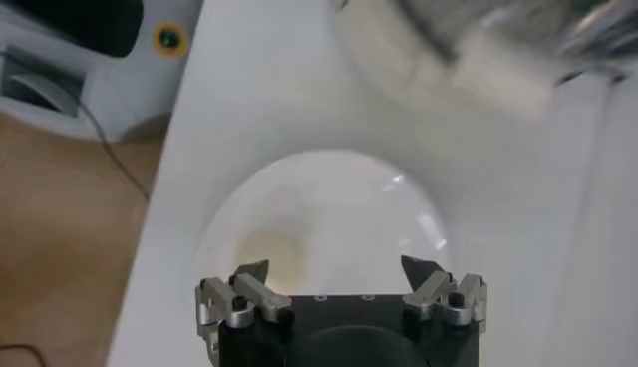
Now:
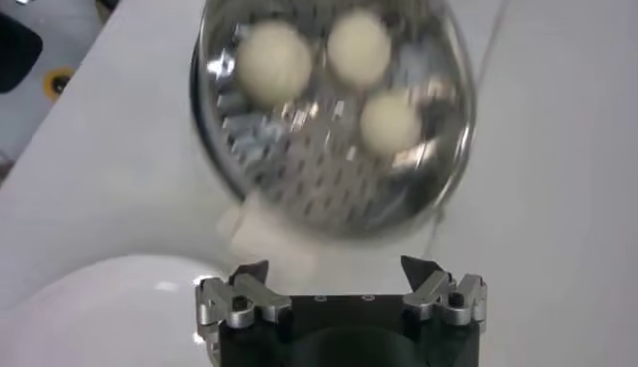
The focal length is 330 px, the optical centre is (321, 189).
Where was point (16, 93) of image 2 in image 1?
[132, 57]
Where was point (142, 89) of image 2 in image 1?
out of view
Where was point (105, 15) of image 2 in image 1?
out of view
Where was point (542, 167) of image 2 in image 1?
out of view
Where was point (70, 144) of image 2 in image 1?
[223, 51]
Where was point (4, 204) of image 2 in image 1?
[183, 119]
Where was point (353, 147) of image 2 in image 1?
out of view
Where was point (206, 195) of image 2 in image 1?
[358, 89]
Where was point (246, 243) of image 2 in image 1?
[477, 83]
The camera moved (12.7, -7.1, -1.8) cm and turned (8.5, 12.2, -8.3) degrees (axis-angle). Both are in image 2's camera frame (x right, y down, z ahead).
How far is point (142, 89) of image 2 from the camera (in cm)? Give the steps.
Match in image 1: out of view, so can't triangulate
Estimated depth ≈ 42.3 cm
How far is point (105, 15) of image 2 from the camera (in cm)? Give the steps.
Match in image 1: out of view, so can't triangulate
Estimated depth ≈ 88.3 cm
